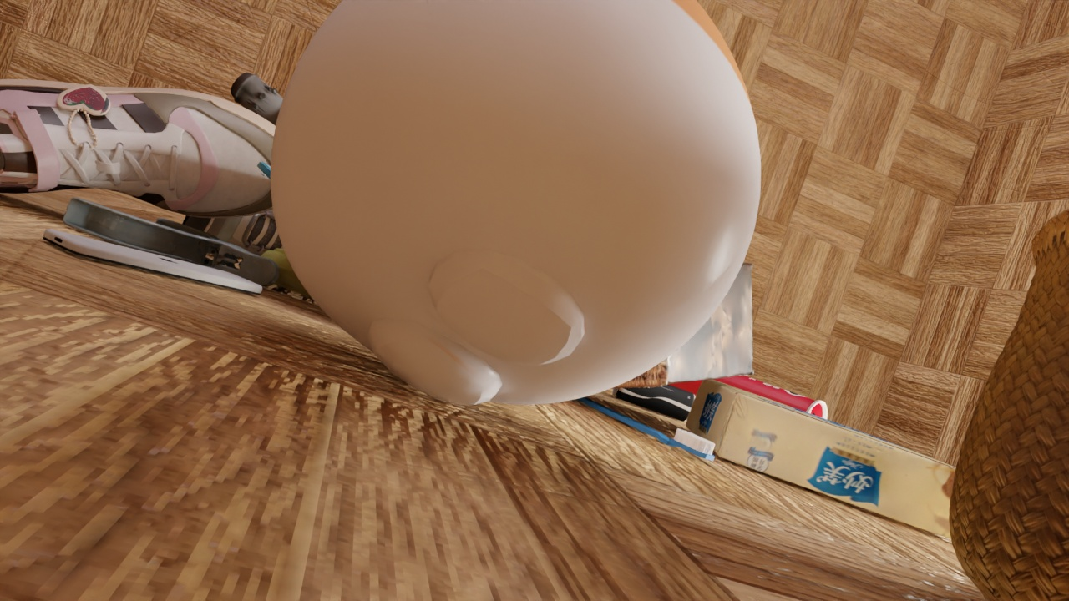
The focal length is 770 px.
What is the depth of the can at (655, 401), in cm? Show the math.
Edge pixels: (618, 388), (689, 414)
Real size ≈ 7.8 cm
Apparent size = √((689 - 618)² + (414 - 388)²) = 76 px
Distance from the camera = focal length · real size / apparent size = 770 · 7.8 / 76 = 79.0 cm
